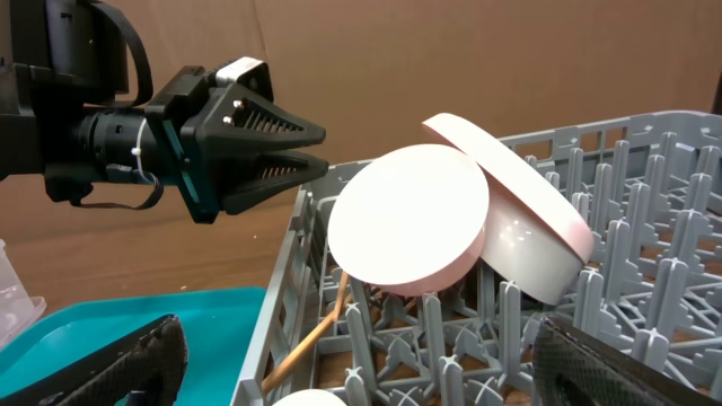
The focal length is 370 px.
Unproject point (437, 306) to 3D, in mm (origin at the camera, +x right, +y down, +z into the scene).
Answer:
(51, 67, 234)

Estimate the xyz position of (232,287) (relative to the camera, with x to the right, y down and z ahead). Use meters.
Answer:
(-0.153, 0.105, 0.448)

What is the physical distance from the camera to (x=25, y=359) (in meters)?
0.387

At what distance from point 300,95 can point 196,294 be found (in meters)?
0.322

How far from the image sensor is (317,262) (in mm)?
410

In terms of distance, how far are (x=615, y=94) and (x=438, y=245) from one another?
1.644ft

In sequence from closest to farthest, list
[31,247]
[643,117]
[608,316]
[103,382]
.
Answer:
[103,382] < [608,316] < [643,117] < [31,247]

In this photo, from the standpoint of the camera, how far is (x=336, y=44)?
20.84 inches

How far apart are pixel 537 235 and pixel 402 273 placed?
0.104m

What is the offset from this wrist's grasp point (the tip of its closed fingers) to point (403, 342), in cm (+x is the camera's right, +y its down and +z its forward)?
(3.6, 7.4, 18.9)

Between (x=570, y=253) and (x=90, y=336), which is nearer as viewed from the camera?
(x=570, y=253)

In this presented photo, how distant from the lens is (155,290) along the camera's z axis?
0.469m

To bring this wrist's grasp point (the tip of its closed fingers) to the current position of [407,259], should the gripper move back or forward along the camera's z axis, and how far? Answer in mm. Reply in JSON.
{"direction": "forward", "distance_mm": 138}

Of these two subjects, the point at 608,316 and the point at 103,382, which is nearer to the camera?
the point at 103,382

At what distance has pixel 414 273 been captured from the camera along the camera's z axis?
0.740 feet

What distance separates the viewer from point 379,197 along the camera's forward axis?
27.6 cm

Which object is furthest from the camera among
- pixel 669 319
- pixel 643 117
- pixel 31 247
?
pixel 31 247

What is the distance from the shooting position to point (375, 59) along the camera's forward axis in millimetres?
536

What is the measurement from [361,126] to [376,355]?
370 mm

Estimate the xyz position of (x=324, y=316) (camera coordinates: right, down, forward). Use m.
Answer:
(-0.034, 0.116, 0.369)

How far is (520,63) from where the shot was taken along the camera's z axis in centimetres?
53.2

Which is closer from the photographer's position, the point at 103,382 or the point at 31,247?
the point at 103,382

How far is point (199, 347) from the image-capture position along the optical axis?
14.10 inches

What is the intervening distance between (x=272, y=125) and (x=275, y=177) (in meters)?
0.037

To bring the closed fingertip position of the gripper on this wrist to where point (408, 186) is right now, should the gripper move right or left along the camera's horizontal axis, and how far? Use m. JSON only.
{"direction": "right", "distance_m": 0.038}

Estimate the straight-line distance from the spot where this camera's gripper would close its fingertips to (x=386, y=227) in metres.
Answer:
0.164

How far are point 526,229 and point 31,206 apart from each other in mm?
834
